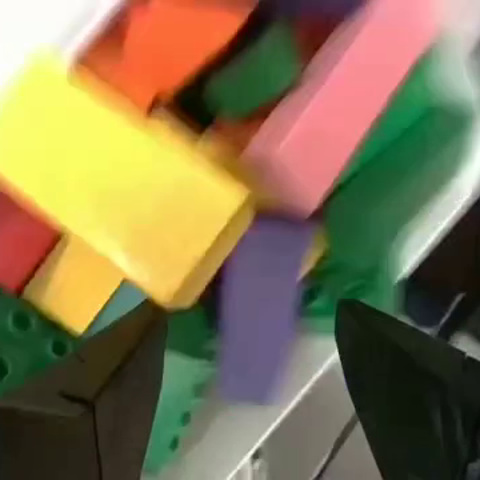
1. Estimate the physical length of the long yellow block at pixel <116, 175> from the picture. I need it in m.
0.060 m.
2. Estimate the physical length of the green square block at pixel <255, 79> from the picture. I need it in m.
0.026 m.
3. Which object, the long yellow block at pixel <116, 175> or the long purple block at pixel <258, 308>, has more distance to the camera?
The long purple block.
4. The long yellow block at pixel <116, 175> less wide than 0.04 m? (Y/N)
Y.
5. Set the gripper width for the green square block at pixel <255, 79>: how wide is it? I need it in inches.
0.6 in.
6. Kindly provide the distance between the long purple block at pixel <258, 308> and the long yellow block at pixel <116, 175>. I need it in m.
0.070 m.
